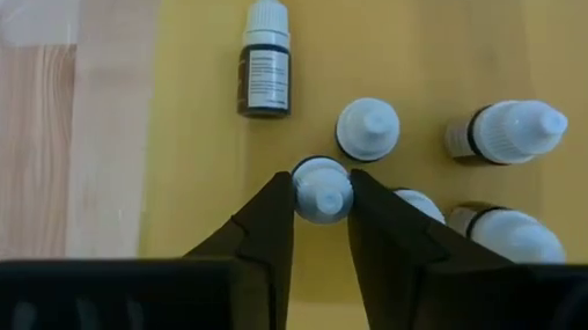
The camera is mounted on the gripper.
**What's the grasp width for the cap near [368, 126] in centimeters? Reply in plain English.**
2.0 centimeters, roughly.

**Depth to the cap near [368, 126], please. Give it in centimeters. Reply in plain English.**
Estimated at 11.1 centimeters.

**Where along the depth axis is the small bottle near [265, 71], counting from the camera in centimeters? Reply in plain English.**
Somewhere near 12.6 centimeters.

